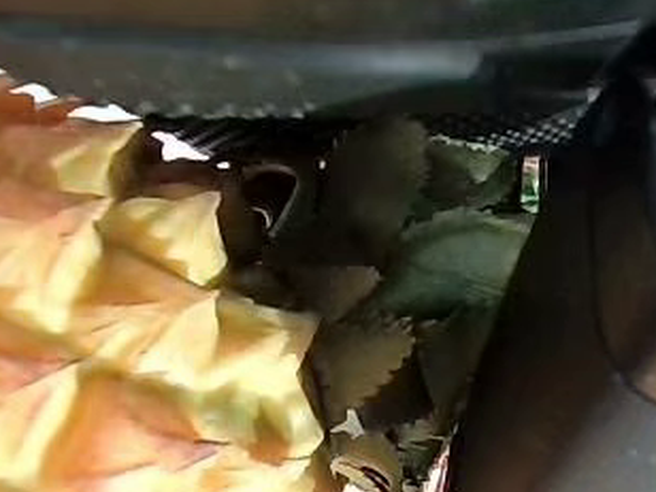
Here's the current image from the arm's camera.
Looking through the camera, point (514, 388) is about 6 cm away.
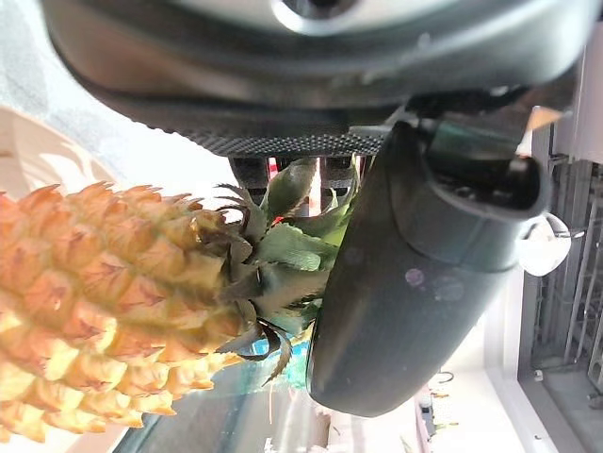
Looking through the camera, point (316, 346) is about 8 cm away.
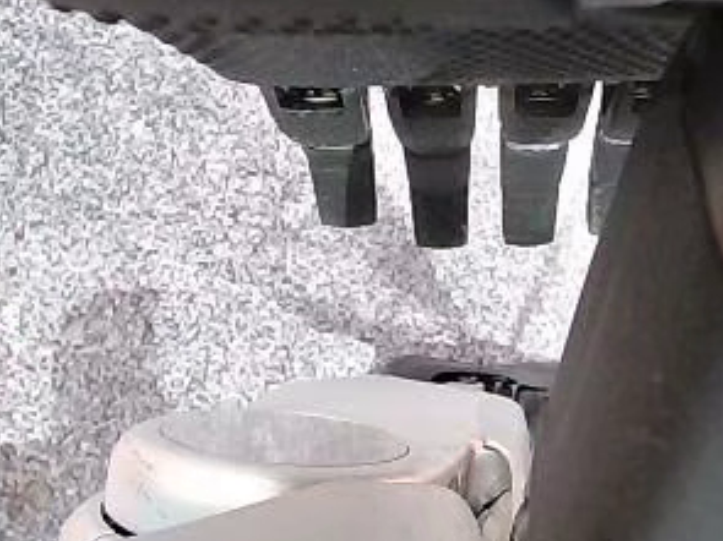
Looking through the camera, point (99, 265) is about 51 cm away.
